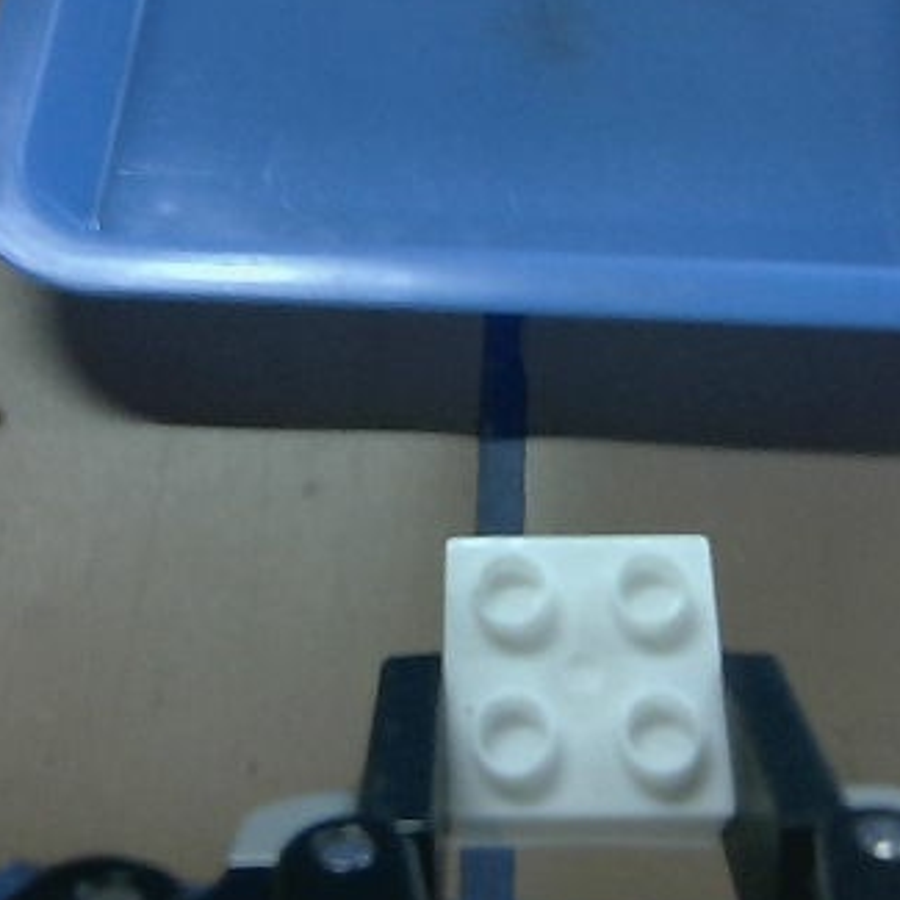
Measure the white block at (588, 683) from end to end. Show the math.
Physical span ~ 3.1 cm
Edges: (588, 538), (588, 840)
Span in the image = 840 - 538 = 302 px
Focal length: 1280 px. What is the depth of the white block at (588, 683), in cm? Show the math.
Distance from the camera = focal length * physical span / span in the image = 1280 * 3.1 / 302 = 13.1 cm
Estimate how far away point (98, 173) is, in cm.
30.8
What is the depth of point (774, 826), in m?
0.113
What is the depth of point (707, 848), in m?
0.121
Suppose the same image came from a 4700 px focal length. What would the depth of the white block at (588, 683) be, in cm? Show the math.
Distance from the camera = focal length * physical span / span in the image = 4700 * 3.1 / 302 = 48.2 cm
